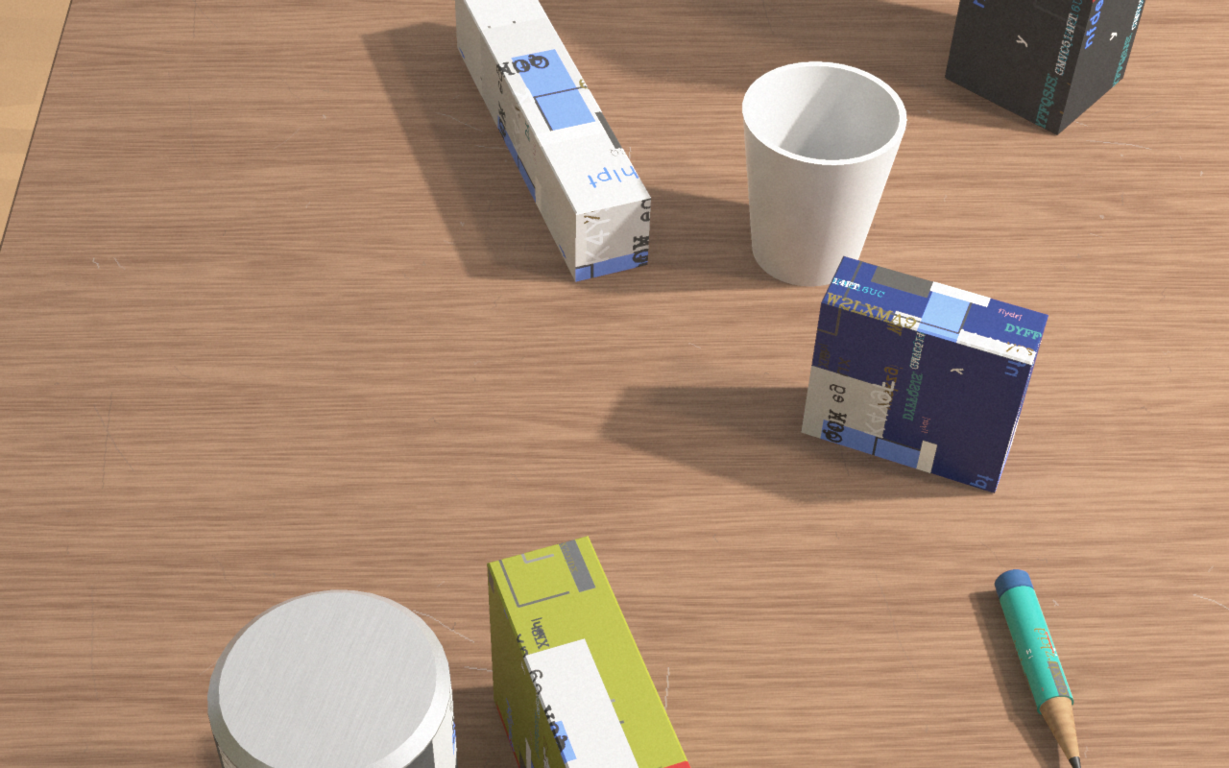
[INFO] farther of the spot at (772, 347) and the marker at (1039, 659): spot at (772, 347)
[INFO] est. distance the marker at (1039, 659) to the box at (556, 135) (centimeters): 32.9
[INFO] which farther the spot at (307, 586) vs the spot at (506, 38): spot at (506, 38)
[INFO] the spot at (888, 90) distance from the cup at (812, 193) (centimeters): 6.4
[INFO] the cup at (812, 193) camera range (centimeters): 76.7
[INFO] 3D distance between the spot at (1001, 467) and the spot at (772, 347) (centimeters): 12.3
[INFO] the spot at (506, 38) to the spot at (307, 586) straight line (centimeters): 31.4
